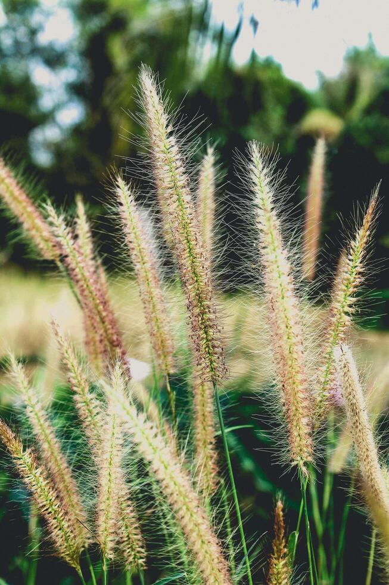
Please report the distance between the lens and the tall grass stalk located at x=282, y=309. About 14.2 inches
